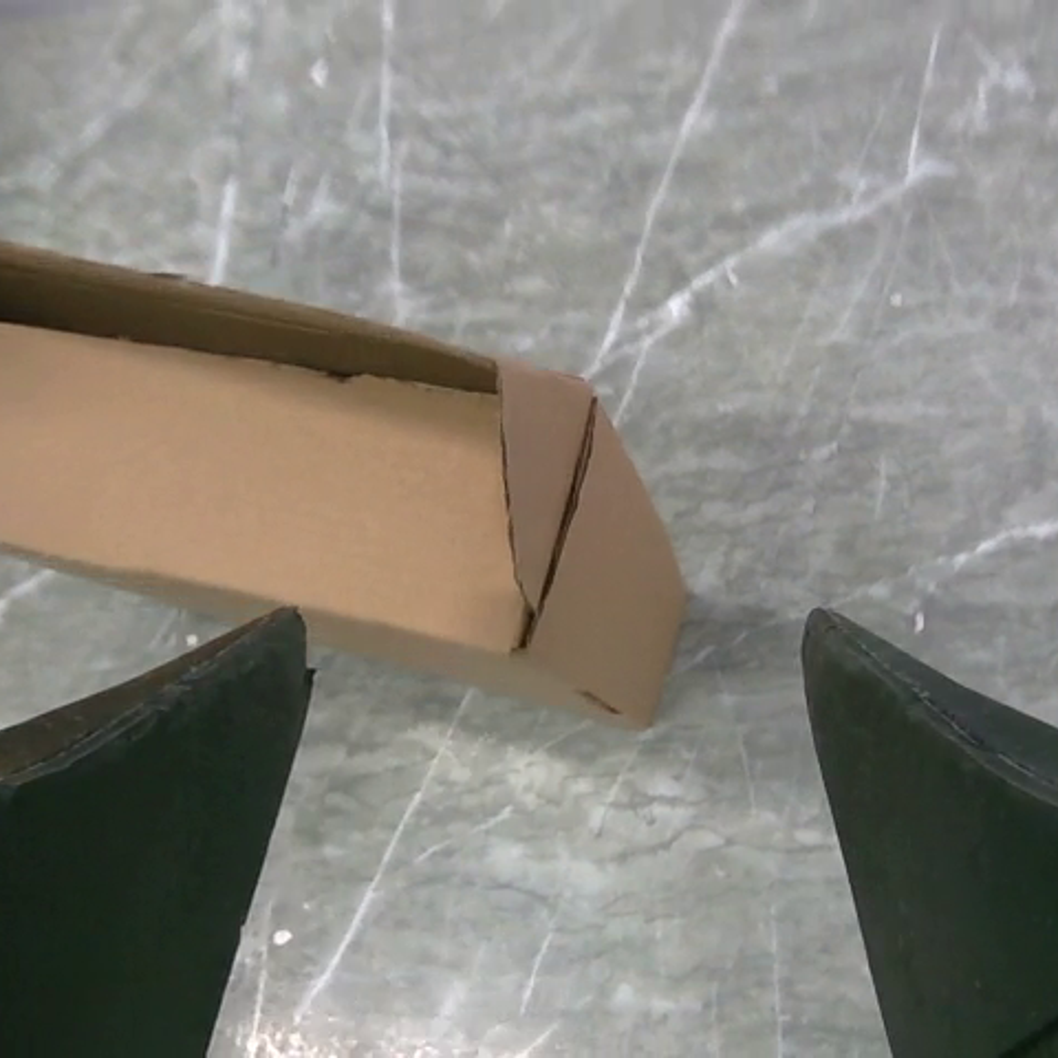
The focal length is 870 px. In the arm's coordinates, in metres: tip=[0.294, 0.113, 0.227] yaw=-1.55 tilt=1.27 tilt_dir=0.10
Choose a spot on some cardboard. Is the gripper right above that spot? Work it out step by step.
Cardboard: at (225, 452)
Going straight down, the gripper lands at: (697, 772)
Offset right in the picture ≈ -0.092 m
Offset up in the picture ≈ 0.056 m
Picture right, in the arm's axes = (cos(yaw), sin(yaw)) = (cos(-1.55), sin(-1.55)) = (0.021, -1.000)
Picture up, in the arm's axes = (-sin(yaw), cos(yaw)) = (1.000, 0.021)
Move = offset right * picture right + offset up * picture up = -0.092 * (0.021, -1.000) + 0.056 * (1.000, 0.021) = (0.054, 0.093) m
Goal = tip + move = (0.294, 0.113) + (0.054, 0.093) = (0.348, 0.206) m
Length of the move = sqrt(0.054^2 + 0.093^2) = 0.108 m
Lined up (within 0.02 m)? 0.108 >= 0.02, so no
